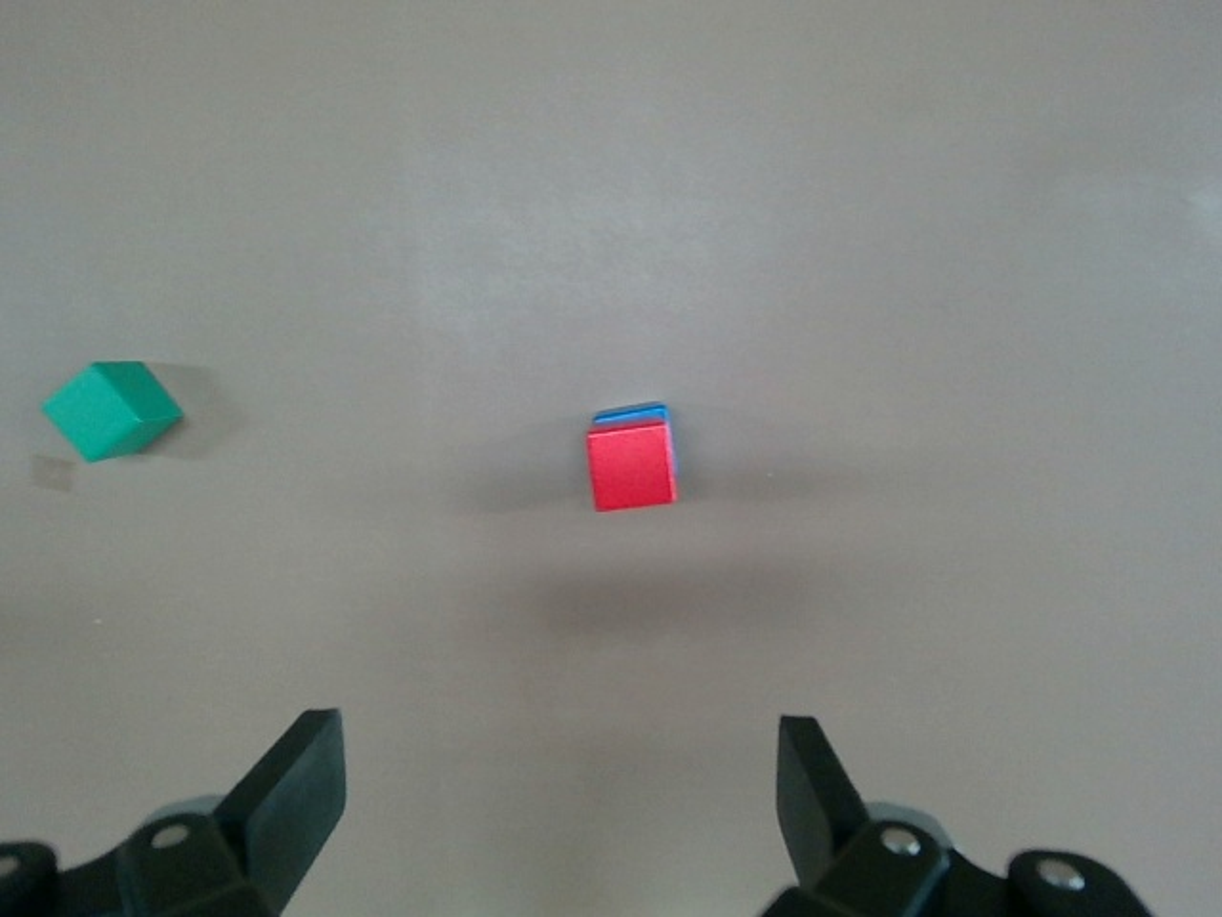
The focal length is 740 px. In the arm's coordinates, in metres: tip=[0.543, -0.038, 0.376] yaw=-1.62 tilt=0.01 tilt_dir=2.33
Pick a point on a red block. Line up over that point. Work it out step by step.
Red block: pixel (631, 453)
Going straight down, the gripper lands at: (597, 501)
Error right in the picture ≈ 0.020 m
Error up in the picture ≈ 0.029 m
Picture right, in the arm's axes = (cos(yaw), sin(yaw)) = (cos(-1.62), sin(-1.62)) = (-0.049, -0.999)
Picture up, in the arm's axes = (-sin(yaw), cos(yaw)) = (0.999, -0.049)
Move = error right * picture right + error up * picture up = 0.020 * (-0.049, -0.999) + 0.029 * (0.999, -0.049) = (0.028, -0.021) m
Target = tip + move = (0.543, -0.038) + (0.028, -0.021) = (0.571, -0.059) m
Length of the move = sqrt(0.028^2 + (-0.021)^2) = 0.035 m
Lined up before moving (within 0.02 m)? 0.035 >= 0.02, so no
